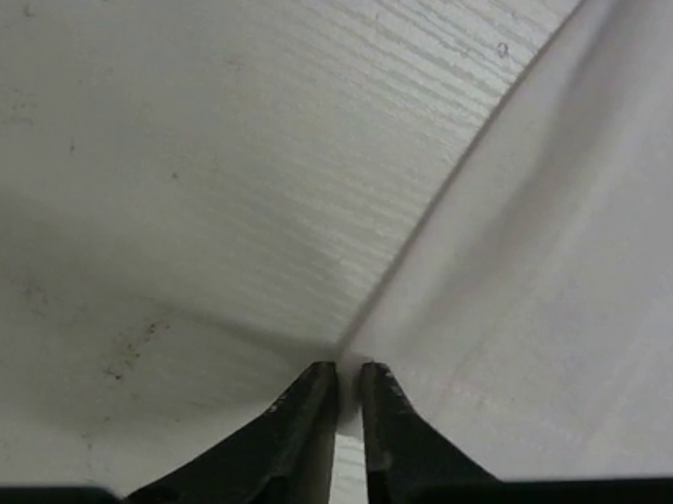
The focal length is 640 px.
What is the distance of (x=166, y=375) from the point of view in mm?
142

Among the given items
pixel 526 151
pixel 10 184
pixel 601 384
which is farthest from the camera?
pixel 601 384

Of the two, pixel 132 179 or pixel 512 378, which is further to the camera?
pixel 512 378

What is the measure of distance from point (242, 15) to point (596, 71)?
7.9 cm

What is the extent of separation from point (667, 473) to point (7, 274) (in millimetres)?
186

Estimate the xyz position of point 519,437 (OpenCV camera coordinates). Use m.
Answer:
(0.050, 0.050, 0.168)

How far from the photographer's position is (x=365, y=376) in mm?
139

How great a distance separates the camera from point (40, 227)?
0.13 m

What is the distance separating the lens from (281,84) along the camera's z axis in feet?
0.43

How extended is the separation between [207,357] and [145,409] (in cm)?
1.9

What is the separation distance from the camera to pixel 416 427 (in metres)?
0.10

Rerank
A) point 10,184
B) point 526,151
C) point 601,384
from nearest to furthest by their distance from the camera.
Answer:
point 10,184
point 526,151
point 601,384

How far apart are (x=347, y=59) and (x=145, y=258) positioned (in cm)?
5.8

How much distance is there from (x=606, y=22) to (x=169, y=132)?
0.10m

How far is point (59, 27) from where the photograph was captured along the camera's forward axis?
0.12m

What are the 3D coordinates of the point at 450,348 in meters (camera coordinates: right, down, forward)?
(0.028, 0.024, 0.156)

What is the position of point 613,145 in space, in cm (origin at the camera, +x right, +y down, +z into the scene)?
(6.5, -2.5, 15.1)

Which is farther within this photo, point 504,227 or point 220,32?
point 504,227

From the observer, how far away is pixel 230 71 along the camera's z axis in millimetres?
129

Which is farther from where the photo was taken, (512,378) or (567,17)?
(512,378)

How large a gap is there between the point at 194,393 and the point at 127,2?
0.08 m

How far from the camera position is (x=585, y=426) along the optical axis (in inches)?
6.78

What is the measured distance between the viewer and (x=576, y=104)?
146 mm
